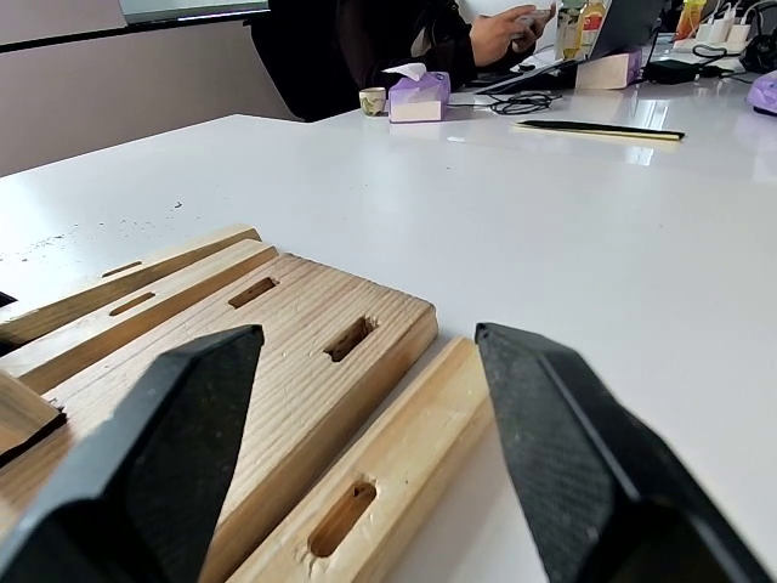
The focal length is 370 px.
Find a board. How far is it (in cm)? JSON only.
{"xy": [430, 418], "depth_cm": 15.7}
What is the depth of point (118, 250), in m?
0.37
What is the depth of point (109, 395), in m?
0.18
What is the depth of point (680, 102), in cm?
60.2
